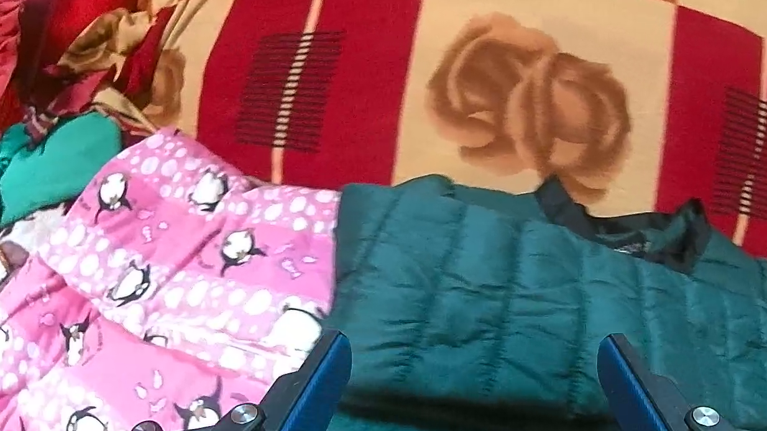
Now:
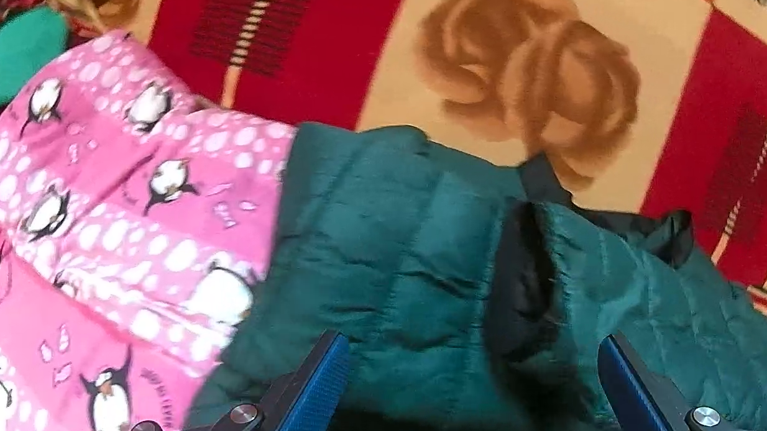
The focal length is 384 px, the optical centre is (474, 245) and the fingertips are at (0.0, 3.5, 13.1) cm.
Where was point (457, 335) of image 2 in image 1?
[490, 330]
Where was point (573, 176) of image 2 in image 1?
[586, 190]
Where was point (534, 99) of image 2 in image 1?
[537, 130]
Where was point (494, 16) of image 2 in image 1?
[487, 66]
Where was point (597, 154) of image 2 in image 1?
[603, 167]
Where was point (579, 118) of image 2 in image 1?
[580, 139]
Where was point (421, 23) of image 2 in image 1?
[428, 85]
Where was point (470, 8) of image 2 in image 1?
[466, 63]
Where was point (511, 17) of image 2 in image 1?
[501, 63]
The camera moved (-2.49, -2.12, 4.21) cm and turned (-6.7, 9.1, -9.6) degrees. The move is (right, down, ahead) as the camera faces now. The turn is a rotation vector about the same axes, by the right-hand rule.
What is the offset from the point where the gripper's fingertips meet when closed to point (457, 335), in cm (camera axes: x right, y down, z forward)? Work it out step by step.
Same point in image 1: (490, 330)
Lens distortion: small
With the camera's turn undone = (490, 330) rotated by (6.7, -9.1, 9.6) degrees = (419, 281)
Parallax in y = 281 - 335 = -54 px
Pixels from centre = 281 - 245 = 36 px
Depth = (focal length × move down - pixels from centre × move ahead) / parallax = (384 × (-2.12) - 36 × 4.21) / (-54) = (-814.08 - 151.56) / (-54) = -965.64 / (-54) = 17.9 cm
Right of the camera = (x - centre x) × depth / focal length = (457 - 474) × 17.9 / 384 = -0.8 cm
Down from the camera = (y - centre y) × depth / focal length = (335 - 245) × 17.9 / 384 = 4.2 cm
From the fingertips = (right, down, depth) - fingertips = (-0.8, 4.2, 17.9) - (0.0, 3.5, 13.1) = (-0.8, 0.7, 4.8) cm
Between the fingers? no
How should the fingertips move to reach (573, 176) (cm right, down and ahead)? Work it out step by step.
Same point in image 1: (586, 190)
Lens distortion: small
With the camera's turn undone = (586, 190) rotated by (6.7, -9.1, 9.6) degrees = (535, 160)
Parallax in x = 535 - 573 = -38 px
Pixels from centre = 535 - 474 = 61 px
Depth = (focal length × move right - pixels from centre × move ahead) / parallax = (384 × (-2.49) - 61 × 4.21) / (-38) = (-956.16 - 256.81) / (-38) = -1212.97 / (-38) = 31.9 cm
Right of the camera ≈ 8.5 cm
Down from the camera ≈ -5.9 cm
From the fingertips = (right, down, depth) - fingertips = (8.5, -5.9, 31.9) - (0.0, 3.5, 13.1) = (8.5, -9.4, 18.8) cm
Between the fingers? no
